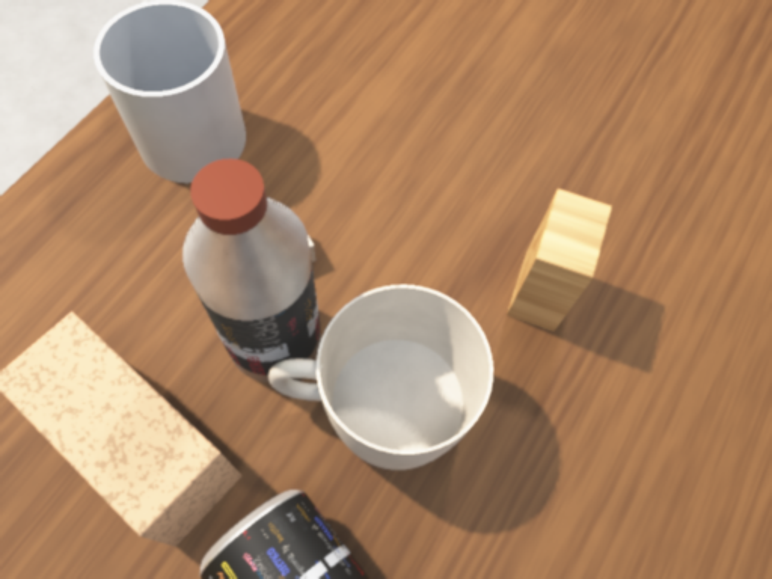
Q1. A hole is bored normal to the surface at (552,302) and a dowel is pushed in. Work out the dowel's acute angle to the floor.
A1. 0 deg.

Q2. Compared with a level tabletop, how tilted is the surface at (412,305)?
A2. 88 deg.

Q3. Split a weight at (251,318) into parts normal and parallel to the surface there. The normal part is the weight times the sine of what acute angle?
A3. 0 deg.

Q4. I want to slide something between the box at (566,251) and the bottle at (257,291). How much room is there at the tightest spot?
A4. 12.4 cm.

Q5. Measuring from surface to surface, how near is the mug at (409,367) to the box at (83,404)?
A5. 4.6 cm.

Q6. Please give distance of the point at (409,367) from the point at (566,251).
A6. 12.1 cm.

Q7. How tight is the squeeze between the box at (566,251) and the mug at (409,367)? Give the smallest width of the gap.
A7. 5.0 cm.

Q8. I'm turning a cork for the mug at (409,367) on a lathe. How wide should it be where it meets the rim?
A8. 9.0 cm.

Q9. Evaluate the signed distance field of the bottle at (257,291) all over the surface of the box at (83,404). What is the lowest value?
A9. 4.5 cm.

